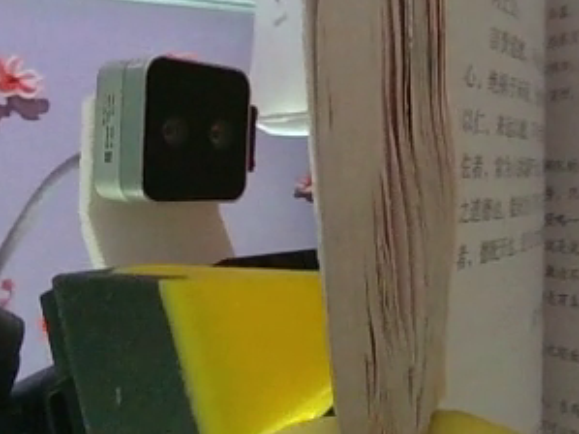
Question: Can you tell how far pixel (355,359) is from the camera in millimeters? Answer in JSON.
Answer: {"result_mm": 79}

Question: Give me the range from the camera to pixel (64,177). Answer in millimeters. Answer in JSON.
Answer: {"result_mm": 830}

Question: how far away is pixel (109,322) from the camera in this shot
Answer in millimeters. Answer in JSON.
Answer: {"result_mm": 152}

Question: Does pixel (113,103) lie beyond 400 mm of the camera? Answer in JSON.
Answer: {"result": false}

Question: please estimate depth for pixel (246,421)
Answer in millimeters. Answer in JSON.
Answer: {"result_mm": 136}

